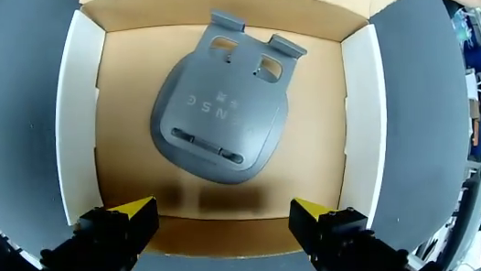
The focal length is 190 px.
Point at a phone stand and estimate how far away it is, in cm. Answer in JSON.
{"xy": [219, 113], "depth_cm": 10.0}
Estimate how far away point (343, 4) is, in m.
0.079
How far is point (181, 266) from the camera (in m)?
0.124
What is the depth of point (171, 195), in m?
0.119
